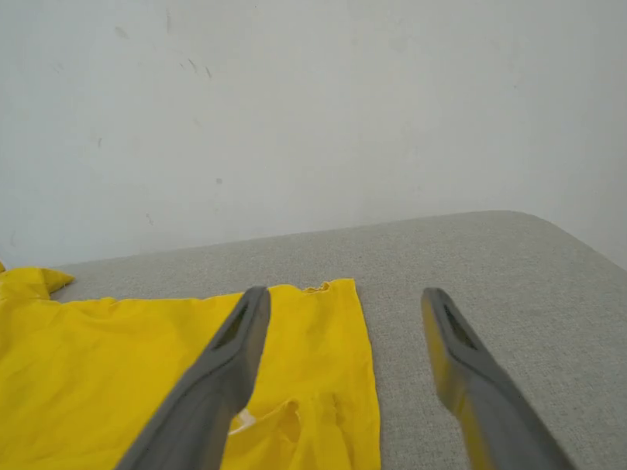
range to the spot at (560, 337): 0.26 m
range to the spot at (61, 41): 0.53 m
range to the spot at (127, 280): 0.42 m
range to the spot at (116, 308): 0.34 m
